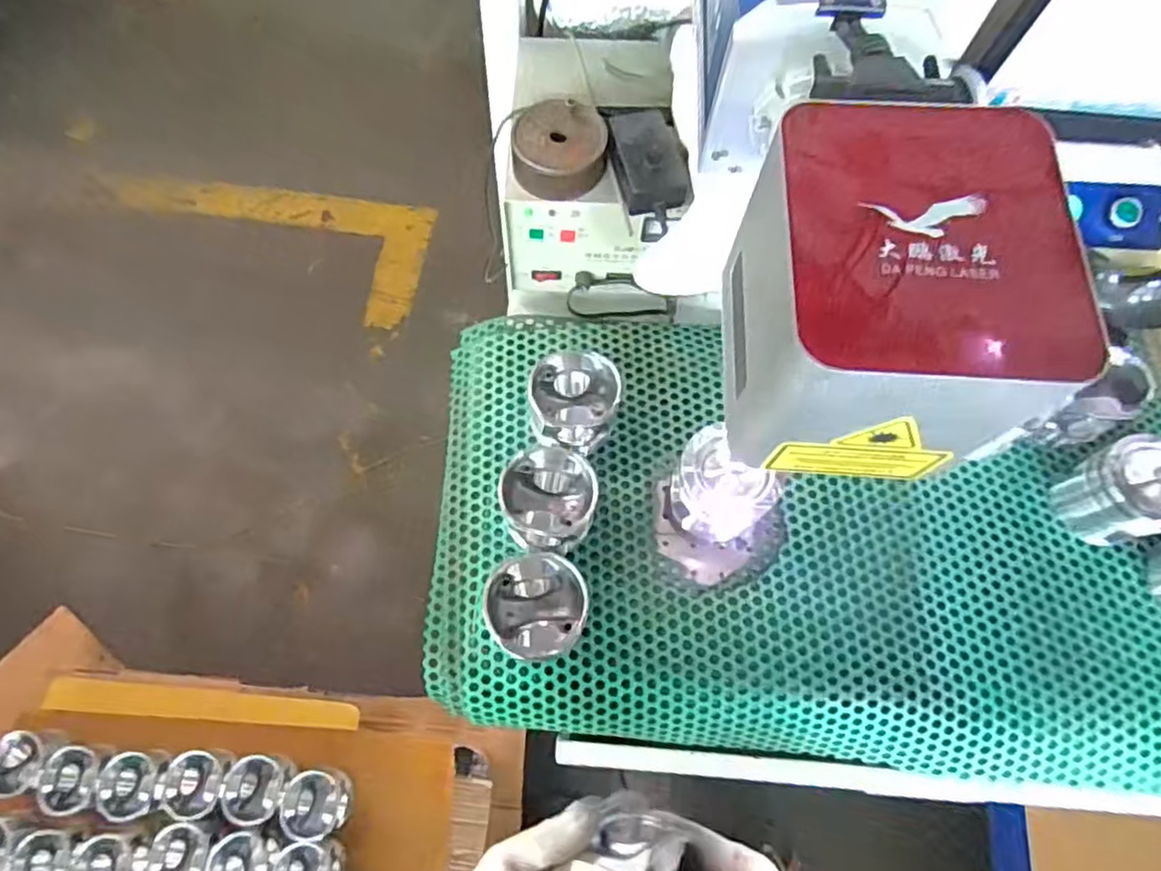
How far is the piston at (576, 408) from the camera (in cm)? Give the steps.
Opposite edges: (582, 350), (582, 454)
Actual span ≈ 9.5 cm
Span in the image = 454 − 350 = 104 px
Focal length ≈ 670 px
Depth = focal length × actual span / span in the image = 670 × 9.5 / 104 = 61.2 cm
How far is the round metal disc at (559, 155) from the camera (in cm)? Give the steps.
Opposite edges: (559, 97), (559, 201)
Actual span ≈ 8.9 cm
Span in the image = 201 − 97 = 104 px
Depth = focal length × actual span / span in the image = 670 × 8.9 / 104 = 57.3 cm
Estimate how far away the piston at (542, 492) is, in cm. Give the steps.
Opposite edges: (548, 444), (548, 551)
Actual span ≈ 9.2 cm
Span in the image = 551 − 444 = 107 px
Depth = focal length × actual span / span in the image = 670 × 9.2 / 107 = 57.6 cm
